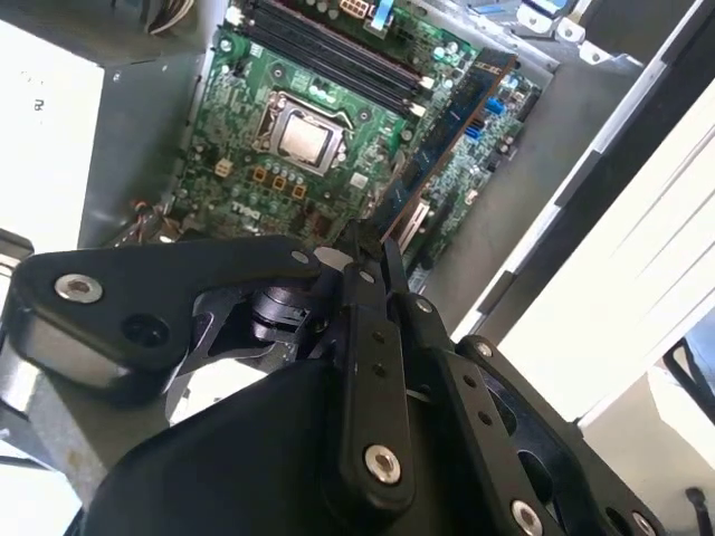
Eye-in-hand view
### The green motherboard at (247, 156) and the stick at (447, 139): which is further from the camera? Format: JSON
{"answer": "green motherboard"}

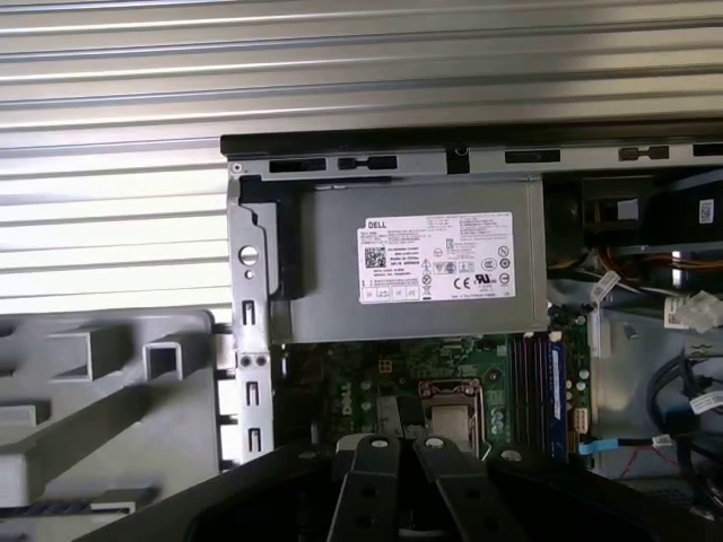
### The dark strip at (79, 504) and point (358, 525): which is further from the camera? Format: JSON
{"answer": "dark strip at (79, 504)"}

